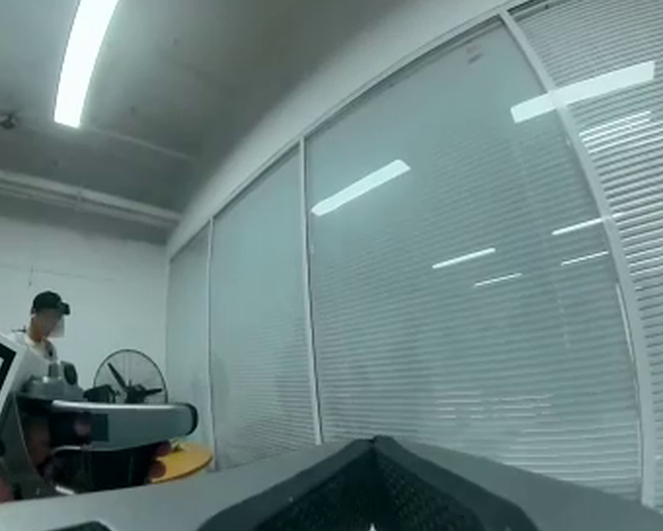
estimated depth of point [527, 272]: 26.0 inches
range to point [272, 434]: 49.6 inches
closer: point [539, 254] or point [451, 36]: point [539, 254]
point [166, 270] camera distance: 108.7 inches
